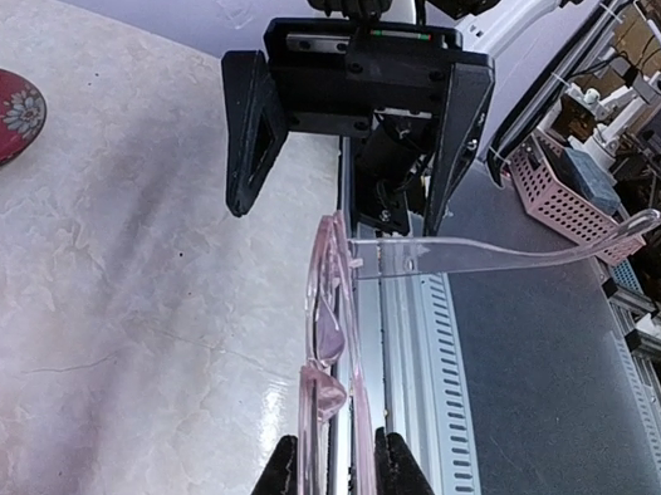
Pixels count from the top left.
The estimated depth of the spot at pixel <295, 166> from the camera is 19 inches.
The estimated depth of the spot at pixel <608, 337> from the camera is 22 inches.
The estimated depth of the spot at pixel <515, 457> from the camera is 13 inches.
The estimated depth of the spot at pixel <126, 364> from the camera is 10 inches.
The estimated depth of the spot at pixel <382, 99> from the camera is 8 inches.
The estimated depth of the spot at pixel <283, 396> from the camera is 12 inches.
